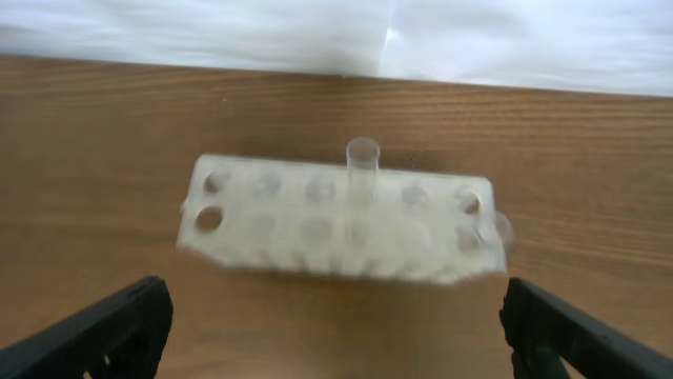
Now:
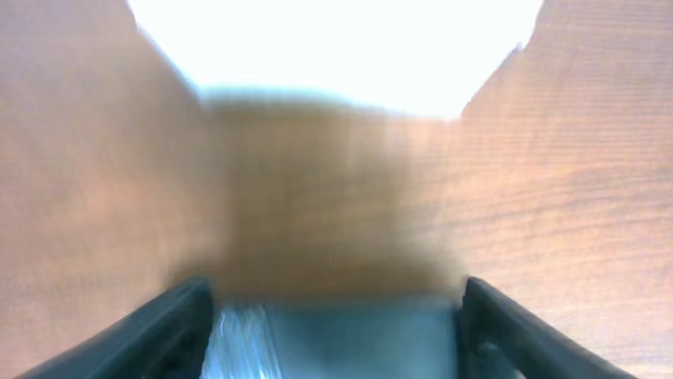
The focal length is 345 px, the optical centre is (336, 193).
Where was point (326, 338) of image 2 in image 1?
out of view
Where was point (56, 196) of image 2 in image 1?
hidden
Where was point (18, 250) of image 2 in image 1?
out of view
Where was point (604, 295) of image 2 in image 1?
out of view
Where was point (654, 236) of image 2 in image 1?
out of view
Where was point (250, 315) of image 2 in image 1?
out of view
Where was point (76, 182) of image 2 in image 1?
hidden
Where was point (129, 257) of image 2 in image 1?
out of view
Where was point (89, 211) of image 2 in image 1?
hidden
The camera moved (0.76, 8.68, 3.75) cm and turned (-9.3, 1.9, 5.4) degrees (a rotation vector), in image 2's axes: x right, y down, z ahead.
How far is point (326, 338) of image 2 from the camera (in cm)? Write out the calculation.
Match in image 1: out of view, so can't triangulate
Estimated depth ~ 20.8 cm
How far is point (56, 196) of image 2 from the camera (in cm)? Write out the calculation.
Match in image 1: hidden, so can't triangulate
Estimated depth ~ 22.4 cm
